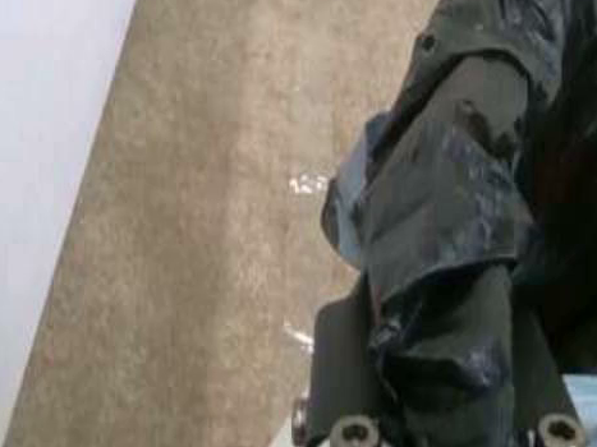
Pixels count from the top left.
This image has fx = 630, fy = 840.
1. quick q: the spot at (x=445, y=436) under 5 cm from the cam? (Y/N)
N
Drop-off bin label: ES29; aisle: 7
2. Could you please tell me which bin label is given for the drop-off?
ES29
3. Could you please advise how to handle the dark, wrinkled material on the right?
Grip it gently to avoid tearing.
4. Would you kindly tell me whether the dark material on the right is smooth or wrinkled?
It is wrinkled and creased.
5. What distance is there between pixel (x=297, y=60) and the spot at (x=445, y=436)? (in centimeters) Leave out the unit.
70.8
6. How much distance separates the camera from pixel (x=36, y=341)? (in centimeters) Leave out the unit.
50.0
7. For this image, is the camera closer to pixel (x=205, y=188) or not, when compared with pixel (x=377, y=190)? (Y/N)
N
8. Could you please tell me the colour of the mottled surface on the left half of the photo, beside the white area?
Brownish beige
